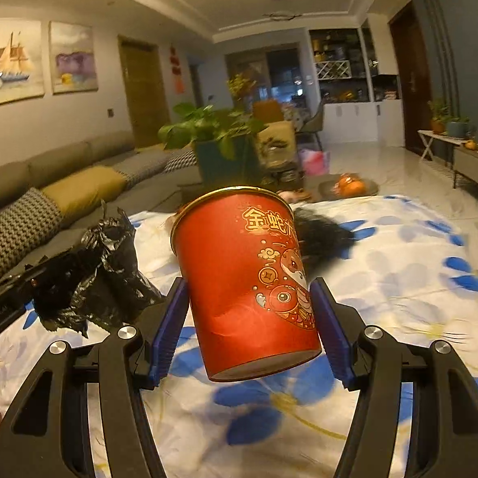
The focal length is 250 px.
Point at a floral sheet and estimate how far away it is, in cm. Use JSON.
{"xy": [407, 275], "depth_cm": 21.1}
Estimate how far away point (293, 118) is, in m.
3.125
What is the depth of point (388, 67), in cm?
315.1
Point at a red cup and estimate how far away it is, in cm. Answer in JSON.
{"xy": [235, 248], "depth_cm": 10.7}
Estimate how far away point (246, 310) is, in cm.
9.3
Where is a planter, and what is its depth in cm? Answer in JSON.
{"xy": [220, 172], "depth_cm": 64.1}
